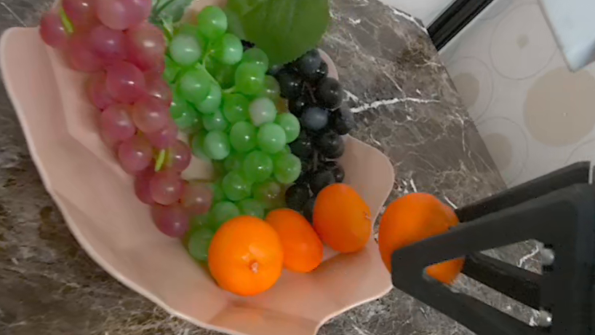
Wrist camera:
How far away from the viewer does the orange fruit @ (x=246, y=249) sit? about 269 mm
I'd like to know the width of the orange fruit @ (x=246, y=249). about 42 mm
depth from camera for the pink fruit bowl about 261 mm
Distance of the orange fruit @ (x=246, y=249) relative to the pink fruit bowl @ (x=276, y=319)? about 39 mm
